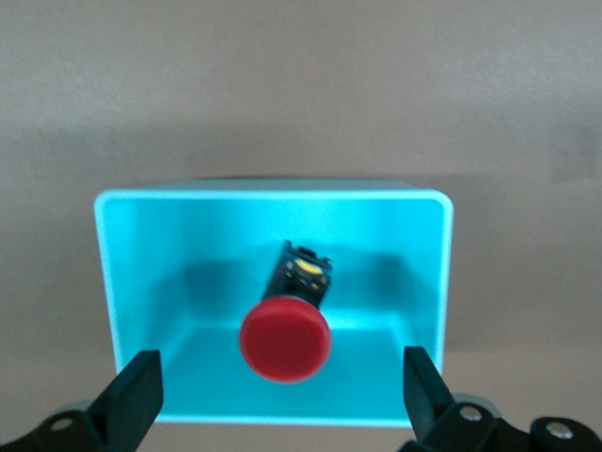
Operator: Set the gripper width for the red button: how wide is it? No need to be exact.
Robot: 37 mm
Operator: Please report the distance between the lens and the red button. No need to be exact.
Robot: 165 mm
